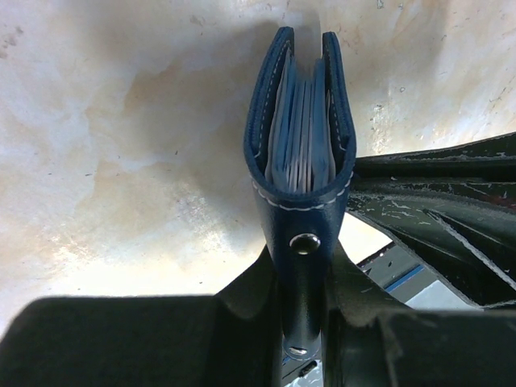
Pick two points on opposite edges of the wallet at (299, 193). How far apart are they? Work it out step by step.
True span: about 1.9 cm
Opposite edges: (254, 193), (347, 193)
Span in the image = 347 - 254 = 93 px
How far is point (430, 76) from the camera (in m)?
0.170
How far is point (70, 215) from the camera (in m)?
0.114
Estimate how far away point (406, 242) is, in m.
0.141
